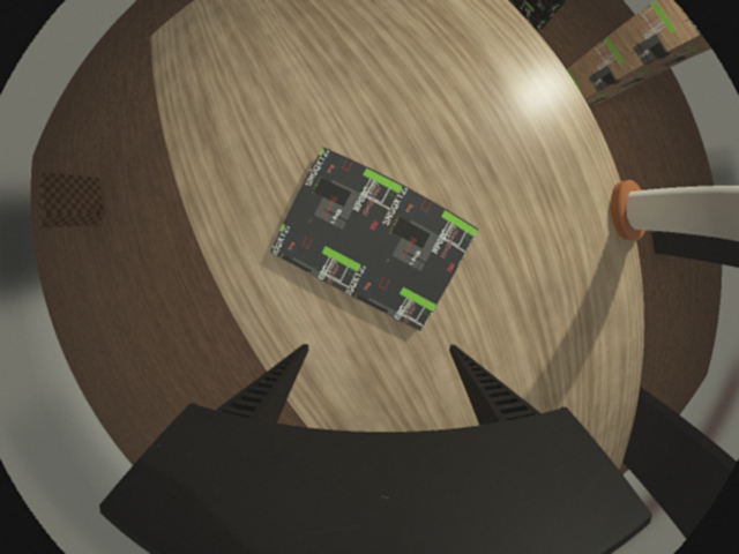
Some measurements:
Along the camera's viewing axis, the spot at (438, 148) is 24.4 cm out.
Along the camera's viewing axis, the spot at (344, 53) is 22.6 cm out.
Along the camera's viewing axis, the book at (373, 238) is 25.1 cm out.
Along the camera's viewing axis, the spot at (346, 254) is 25.4 cm out.
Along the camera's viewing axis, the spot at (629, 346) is 27.1 cm out.
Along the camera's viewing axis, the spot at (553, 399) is 28.9 cm out.
